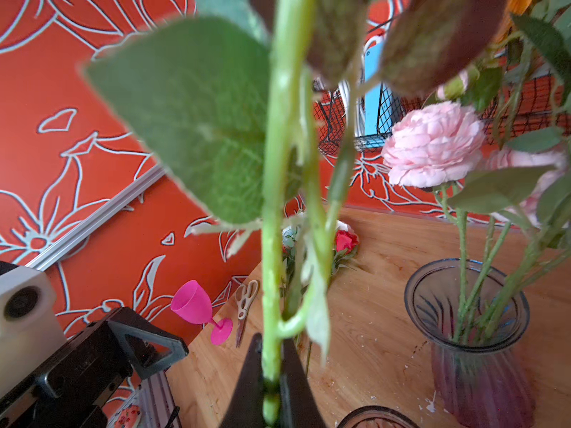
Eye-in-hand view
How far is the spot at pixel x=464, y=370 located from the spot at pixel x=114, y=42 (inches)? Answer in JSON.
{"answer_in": 33.7}
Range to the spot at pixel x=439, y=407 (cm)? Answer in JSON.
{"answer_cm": 37.8}
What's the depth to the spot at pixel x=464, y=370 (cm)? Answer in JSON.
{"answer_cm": 28.1}
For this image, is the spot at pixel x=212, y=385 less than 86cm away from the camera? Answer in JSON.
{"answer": true}
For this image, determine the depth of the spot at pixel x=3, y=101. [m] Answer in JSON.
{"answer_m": 0.444}
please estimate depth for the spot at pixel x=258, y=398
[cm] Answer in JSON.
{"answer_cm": 6.5}
